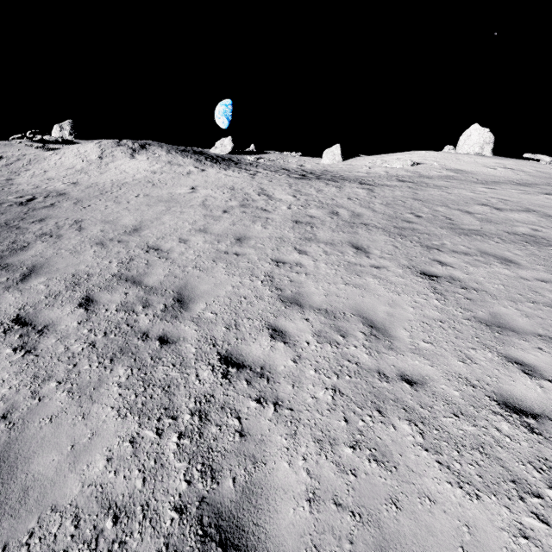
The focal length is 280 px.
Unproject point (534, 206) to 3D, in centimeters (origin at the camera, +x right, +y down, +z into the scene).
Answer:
(1302, -350, 1391)

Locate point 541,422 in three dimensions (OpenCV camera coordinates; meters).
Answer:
(3.48, 1.92, 3.62)

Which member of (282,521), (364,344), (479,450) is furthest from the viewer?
(364,344)

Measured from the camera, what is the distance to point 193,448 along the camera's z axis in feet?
10.7

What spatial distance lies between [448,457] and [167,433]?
334cm

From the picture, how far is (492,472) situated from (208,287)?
575cm

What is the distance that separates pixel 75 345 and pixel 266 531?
13.5ft

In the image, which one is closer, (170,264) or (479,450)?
(479,450)

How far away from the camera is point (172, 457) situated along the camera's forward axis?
3.15 meters

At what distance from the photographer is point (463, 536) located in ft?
8.42

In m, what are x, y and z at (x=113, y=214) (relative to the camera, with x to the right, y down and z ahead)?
(-7.24, -2.75, 12.29)

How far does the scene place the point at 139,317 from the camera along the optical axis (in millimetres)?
5492

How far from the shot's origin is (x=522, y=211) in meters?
13.1

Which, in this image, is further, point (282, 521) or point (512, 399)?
point (512, 399)

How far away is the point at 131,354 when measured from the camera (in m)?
4.56

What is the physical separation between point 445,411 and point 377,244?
6.51m

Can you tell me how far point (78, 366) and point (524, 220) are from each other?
1613cm

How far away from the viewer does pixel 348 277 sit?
7.31m

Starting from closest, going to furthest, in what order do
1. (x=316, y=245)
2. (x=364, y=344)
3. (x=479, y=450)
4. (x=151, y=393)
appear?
(x=479, y=450) → (x=151, y=393) → (x=364, y=344) → (x=316, y=245)

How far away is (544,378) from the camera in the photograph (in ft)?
14.1

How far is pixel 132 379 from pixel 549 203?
20.6 m

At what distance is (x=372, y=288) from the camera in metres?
6.78

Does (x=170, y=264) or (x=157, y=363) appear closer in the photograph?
(x=157, y=363)
